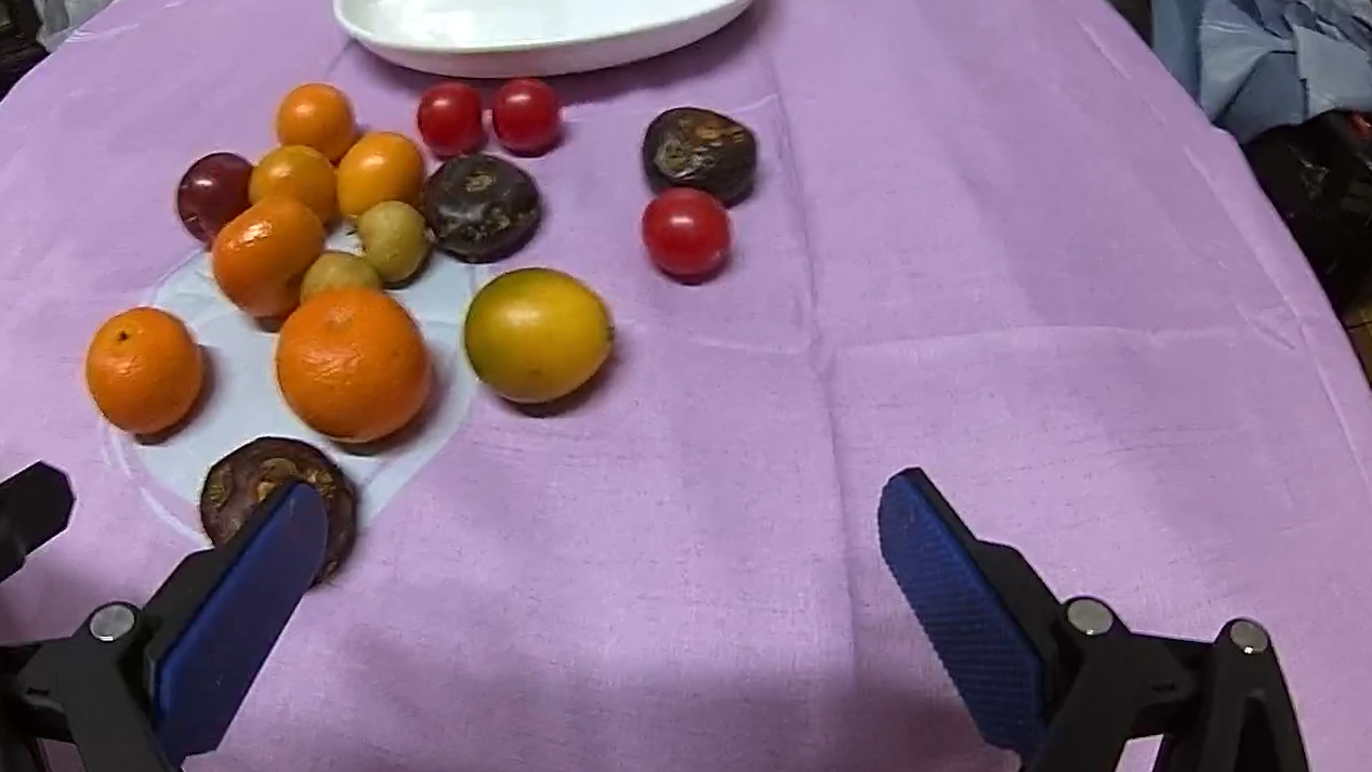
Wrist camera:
Given that the purple plum won't move, must the yellow-green citrus go left or right to reach it?
left
Which way, up or down in the image, would the purple plum have to slide to end up at the yellow-green citrus?
down
Would the gripper, opening to 2cm, be wide enough for the yellow-green citrus? Write 1 for yes and 0 for no.
0
